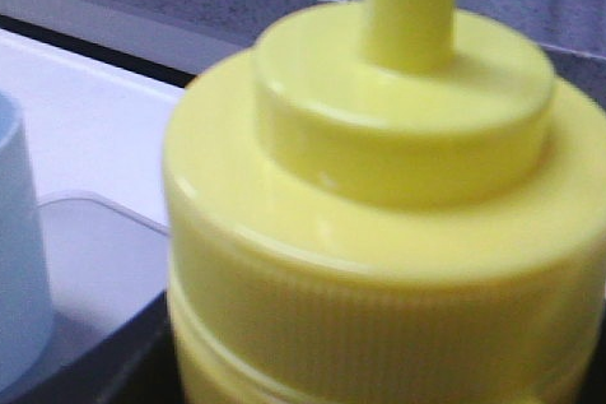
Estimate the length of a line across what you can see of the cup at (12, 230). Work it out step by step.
True size: about 8.9 cm
Opposite edges: (12, 100), (12, 382)
Size in the image = 382 - 100 = 282 px
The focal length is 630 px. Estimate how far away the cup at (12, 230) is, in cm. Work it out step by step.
Depth = focal length * true size / size in the image = 630 * 8.9 / 282 = 19.9 cm
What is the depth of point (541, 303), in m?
0.065
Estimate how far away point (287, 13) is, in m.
0.386
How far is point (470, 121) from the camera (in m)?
0.068
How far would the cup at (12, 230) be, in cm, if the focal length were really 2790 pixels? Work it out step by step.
Depth = focal length * true size / size in the image = 2790 * 8.9 / 282 = 88.1 cm
